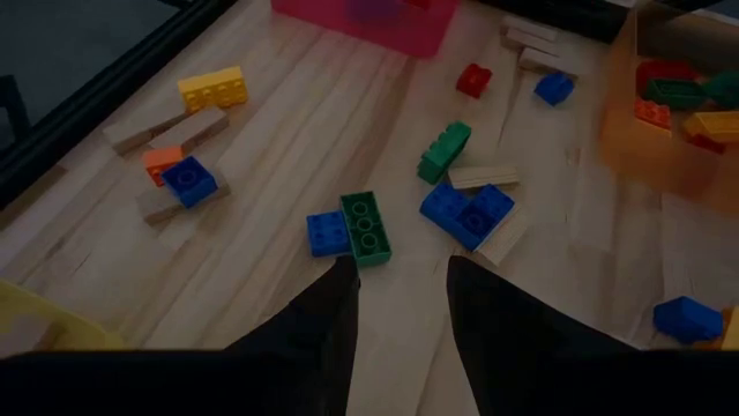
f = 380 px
Quick one: depth of the green brick at (371, 244)? Roughly is fine. Use a full sentence.
From the viewpoint of this photo, the green brick at (371, 244) is 13 inches away.
Quick one: depth of the blue brick at (329, 242)? Roughly is fine. Use a full sentence.
From the viewpoint of this photo, the blue brick at (329, 242) is 12 inches away.
Quick one: depth of the wooden block at (468, 178)? Roughly is fine. Use a full sentence.
From the viewpoint of this photo, the wooden block at (468, 178) is 15 inches away.
The green brick at (371, 244), length end to end? Roughly is fine. Use a full sentence.
The true length of the green brick at (371, 244), not its pixel size, is 3 inches.
Does the green brick at (371, 244) stretch wider than 2 inches?
no
